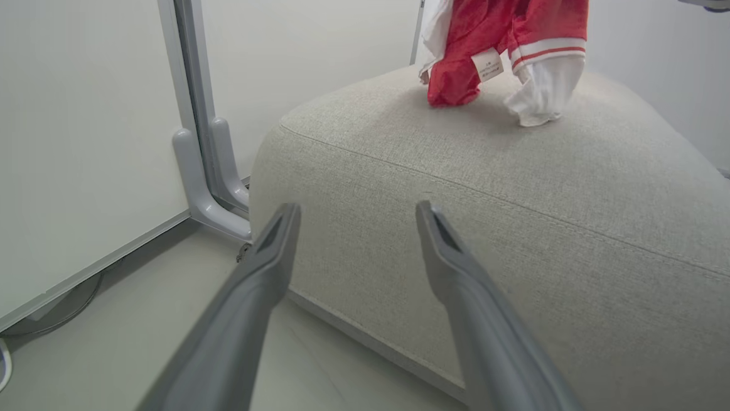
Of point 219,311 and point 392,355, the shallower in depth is point 219,311.
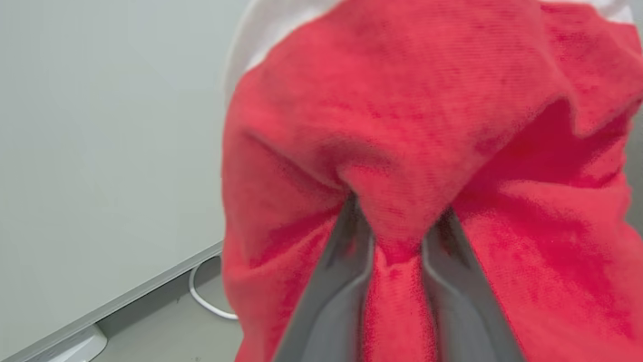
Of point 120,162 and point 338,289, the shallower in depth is point 338,289.
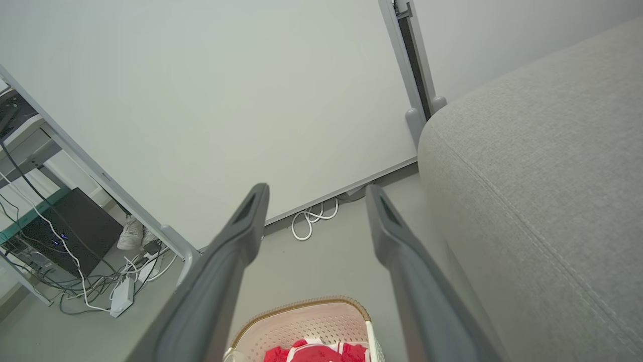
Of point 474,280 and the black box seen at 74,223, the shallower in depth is point 474,280.
